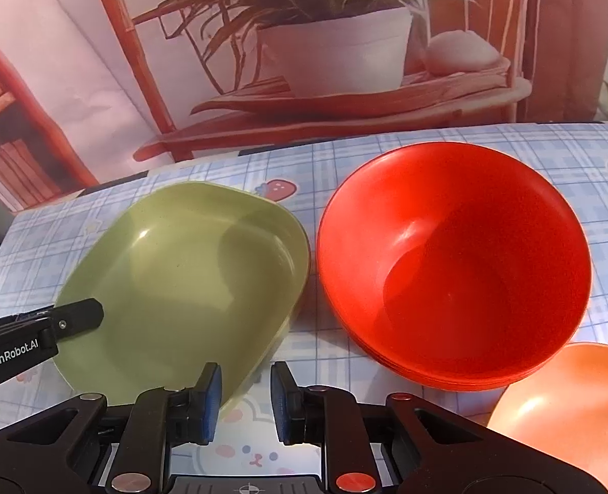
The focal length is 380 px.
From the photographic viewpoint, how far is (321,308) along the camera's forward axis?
0.654 ft

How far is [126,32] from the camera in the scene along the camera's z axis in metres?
0.290

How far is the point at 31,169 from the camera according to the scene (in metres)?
0.391

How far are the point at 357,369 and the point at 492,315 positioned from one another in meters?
0.072

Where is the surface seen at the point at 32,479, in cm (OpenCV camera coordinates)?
(-4.4, 3.8, 4.2)

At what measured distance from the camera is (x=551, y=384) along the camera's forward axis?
5.02 inches

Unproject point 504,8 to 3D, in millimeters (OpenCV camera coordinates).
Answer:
(204, -233, 281)

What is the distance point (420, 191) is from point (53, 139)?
0.403 meters

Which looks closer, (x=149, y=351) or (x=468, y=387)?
(x=468, y=387)

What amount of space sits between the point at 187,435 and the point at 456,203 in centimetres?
16.3

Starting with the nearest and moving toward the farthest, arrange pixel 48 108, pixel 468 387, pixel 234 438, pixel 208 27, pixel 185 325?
pixel 468 387
pixel 234 438
pixel 185 325
pixel 208 27
pixel 48 108

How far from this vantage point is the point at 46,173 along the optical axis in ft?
1.306

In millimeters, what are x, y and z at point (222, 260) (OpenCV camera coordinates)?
(-45, 7, 209)

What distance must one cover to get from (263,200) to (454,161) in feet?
0.352

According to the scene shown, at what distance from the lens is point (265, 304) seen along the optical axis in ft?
0.635

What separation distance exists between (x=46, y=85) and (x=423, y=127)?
0.406 m

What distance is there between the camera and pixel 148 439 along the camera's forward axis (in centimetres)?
6.3

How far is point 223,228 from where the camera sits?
0.753 feet

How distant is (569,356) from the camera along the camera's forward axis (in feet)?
0.414

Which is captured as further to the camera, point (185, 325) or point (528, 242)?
point (185, 325)

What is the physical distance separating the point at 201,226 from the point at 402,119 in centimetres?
25.4

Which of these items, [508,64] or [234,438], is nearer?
[234,438]

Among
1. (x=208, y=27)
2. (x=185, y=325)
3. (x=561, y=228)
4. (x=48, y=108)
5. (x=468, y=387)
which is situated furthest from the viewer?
(x=48, y=108)
